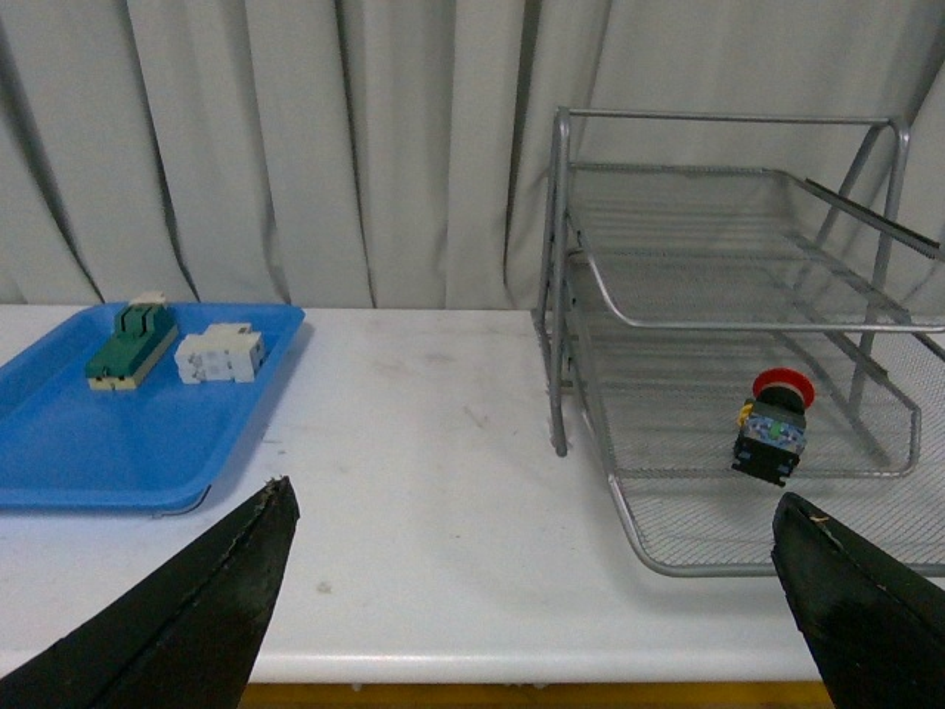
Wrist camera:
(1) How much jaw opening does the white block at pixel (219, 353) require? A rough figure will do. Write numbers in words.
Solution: eight centimetres
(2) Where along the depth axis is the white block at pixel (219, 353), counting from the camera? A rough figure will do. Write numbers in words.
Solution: fifty-seven centimetres
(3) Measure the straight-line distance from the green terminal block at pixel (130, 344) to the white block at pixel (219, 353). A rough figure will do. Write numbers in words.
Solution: eleven centimetres
